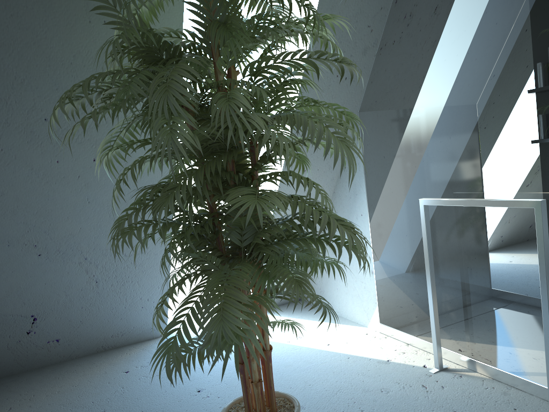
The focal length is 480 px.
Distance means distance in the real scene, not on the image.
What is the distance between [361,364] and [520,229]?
1087 mm

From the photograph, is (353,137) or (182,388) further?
(182,388)

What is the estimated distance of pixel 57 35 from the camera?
1894mm

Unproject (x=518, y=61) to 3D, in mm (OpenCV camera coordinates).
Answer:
(967, -570, 1884)

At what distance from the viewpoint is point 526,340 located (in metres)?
2.03

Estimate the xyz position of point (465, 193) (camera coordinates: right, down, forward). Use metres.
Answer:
(0.89, -0.06, 2.21)

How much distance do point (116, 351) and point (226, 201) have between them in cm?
240

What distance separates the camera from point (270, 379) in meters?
1.64

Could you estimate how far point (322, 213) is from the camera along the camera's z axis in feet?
4.31

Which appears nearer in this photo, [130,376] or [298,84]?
[298,84]

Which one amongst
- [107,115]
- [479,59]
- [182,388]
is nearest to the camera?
[479,59]

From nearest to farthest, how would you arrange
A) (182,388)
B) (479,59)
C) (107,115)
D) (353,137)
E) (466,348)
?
(353,137) < (479,59) < (107,115) < (466,348) < (182,388)

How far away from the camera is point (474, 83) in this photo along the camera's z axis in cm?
208

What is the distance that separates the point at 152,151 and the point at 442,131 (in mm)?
1576

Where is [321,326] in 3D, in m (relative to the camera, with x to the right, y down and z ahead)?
(0.32, 0.81, 3.20)

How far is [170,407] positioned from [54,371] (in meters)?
1.08

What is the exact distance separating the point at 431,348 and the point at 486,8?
169 cm

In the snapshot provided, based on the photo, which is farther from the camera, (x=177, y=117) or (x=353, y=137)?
(x=353, y=137)

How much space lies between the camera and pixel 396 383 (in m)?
2.28

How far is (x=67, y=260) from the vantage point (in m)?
2.61

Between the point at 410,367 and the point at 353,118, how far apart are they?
142 centimetres

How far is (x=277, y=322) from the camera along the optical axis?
1.91 m

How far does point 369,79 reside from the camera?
2.72 meters
